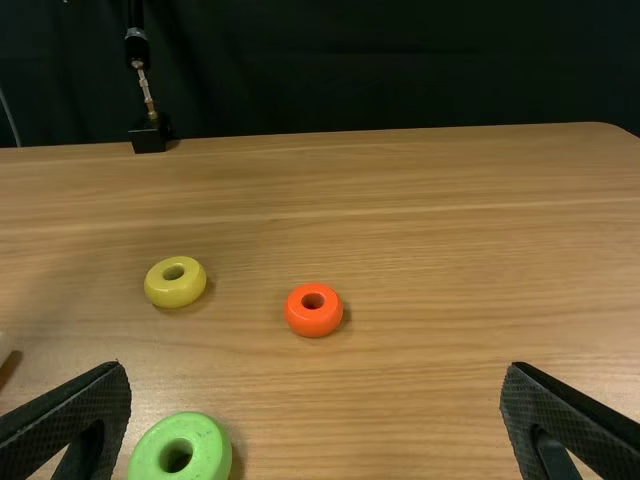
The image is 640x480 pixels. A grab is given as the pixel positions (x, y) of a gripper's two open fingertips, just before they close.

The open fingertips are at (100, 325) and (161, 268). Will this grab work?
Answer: No

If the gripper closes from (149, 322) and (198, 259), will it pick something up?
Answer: Yes

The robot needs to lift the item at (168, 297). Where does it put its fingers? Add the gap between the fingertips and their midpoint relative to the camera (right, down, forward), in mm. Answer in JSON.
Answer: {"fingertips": [[135, 302], [218, 274]], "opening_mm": 70, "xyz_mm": [-114, 39, 326]}

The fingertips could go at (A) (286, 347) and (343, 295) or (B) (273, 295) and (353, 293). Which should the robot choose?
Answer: A

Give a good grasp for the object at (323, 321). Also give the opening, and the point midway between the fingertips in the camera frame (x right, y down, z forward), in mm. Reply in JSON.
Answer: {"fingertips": [[271, 319], [357, 315]], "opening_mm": 65, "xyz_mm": [1, 57, 294]}

